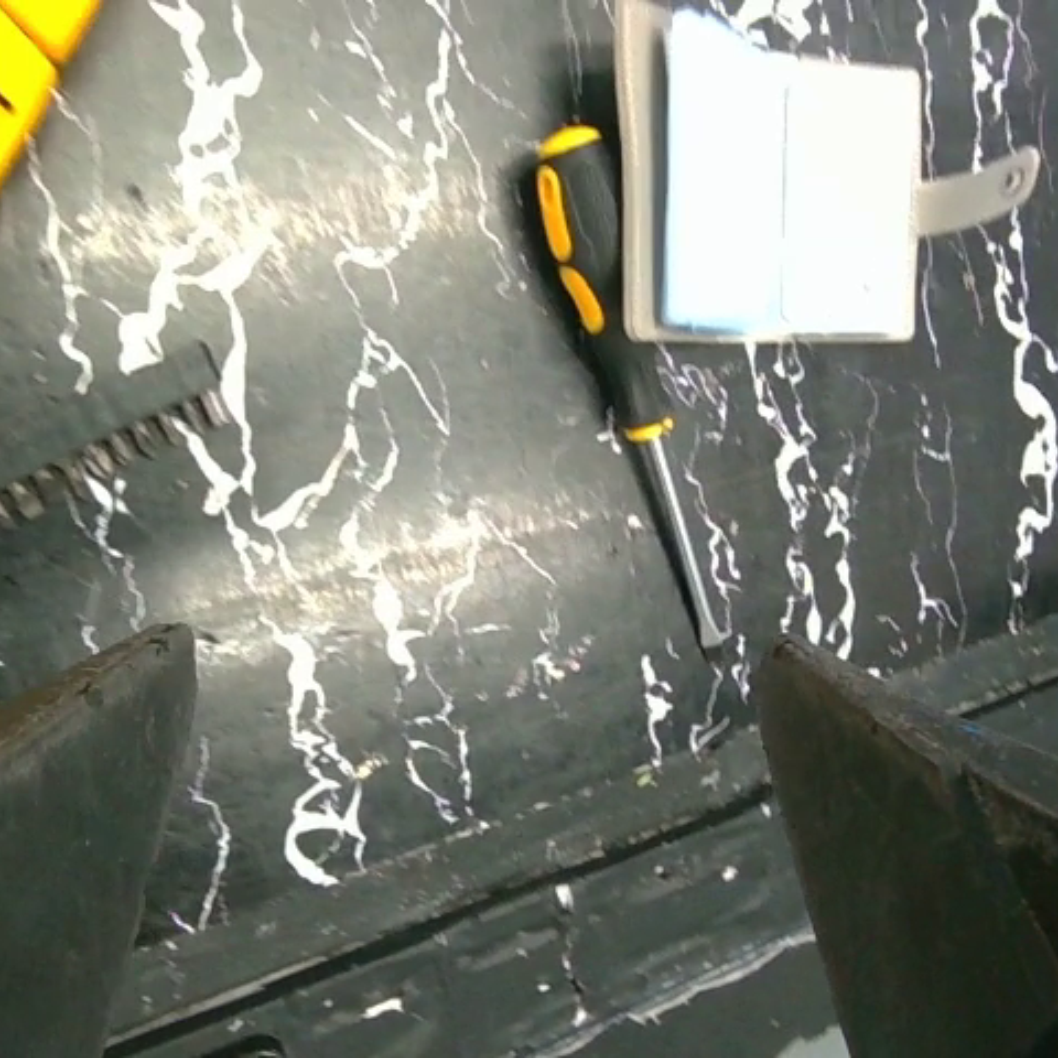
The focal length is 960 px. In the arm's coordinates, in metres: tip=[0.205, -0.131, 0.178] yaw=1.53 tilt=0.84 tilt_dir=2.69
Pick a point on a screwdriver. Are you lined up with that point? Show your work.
Screwdriver: pixel (578, 210)
Spot straight below the gripper: (265, 531)
Offset right in the picture ≈ 0.093 m
Offset up in the picture ≈ 0.100 m
Picture right, in the arm's axes = (cos(yaw), sin(yaw)) = (cos(1.53), sin(1.53)) = (0.041, 0.999)
Picture up, in the arm's axes = (-sin(yaw), cos(yaw)) = (-0.999, 0.041)
Move = offset right * picture right + offset up * picture up = 0.093 * (0.041, 0.999) + 0.100 * (-0.999, 0.041) = (-0.096, 0.097) m
Goal = tip + move = (0.205, -0.131) + (-0.096, 0.097) = (0.109, -0.034) m
Distance to move = sqrt((-0.096)^2 + 0.097^2) = 0.136 m
Lined up (within 0.02 m)? 0.136 >= 0.02, so no
